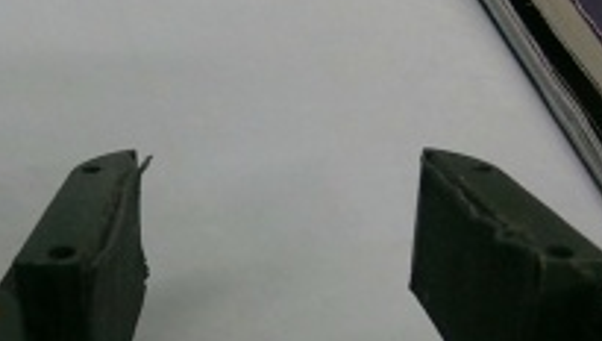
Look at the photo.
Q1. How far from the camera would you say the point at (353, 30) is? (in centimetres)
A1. ~20.4 cm

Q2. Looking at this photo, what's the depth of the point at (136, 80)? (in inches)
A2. ~6.2 in

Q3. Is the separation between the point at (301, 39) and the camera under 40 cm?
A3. Yes

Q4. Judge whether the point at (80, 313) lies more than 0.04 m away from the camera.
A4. Yes

